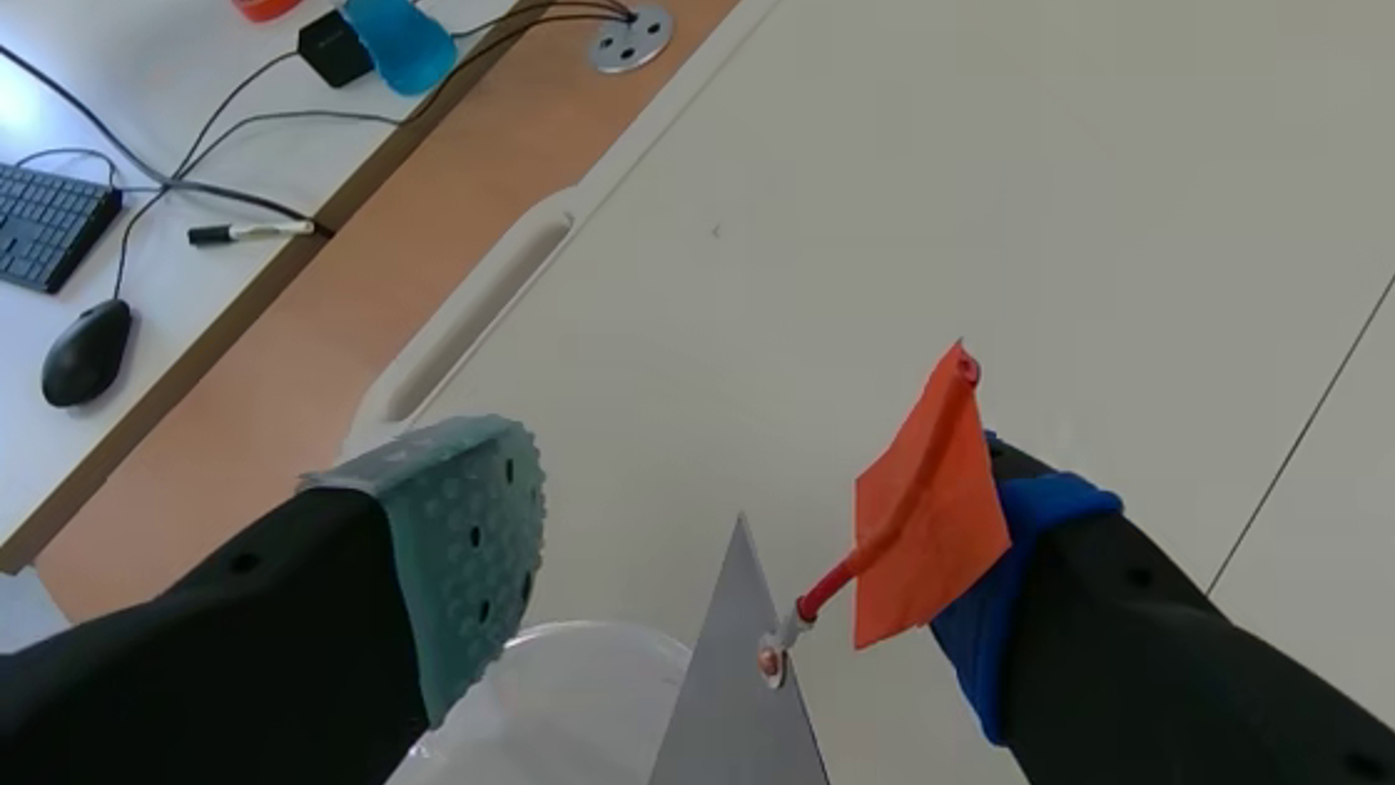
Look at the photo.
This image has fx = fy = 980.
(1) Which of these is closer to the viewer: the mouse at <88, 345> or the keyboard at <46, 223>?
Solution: The mouse
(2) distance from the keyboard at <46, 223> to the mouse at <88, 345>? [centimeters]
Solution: Roughly 22.2 cm
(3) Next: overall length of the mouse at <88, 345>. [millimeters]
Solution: Roughly 90 mm
